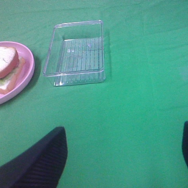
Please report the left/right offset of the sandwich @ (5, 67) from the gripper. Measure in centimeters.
24.6 cm to the left
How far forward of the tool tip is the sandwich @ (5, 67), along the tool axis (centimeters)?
32.5 cm
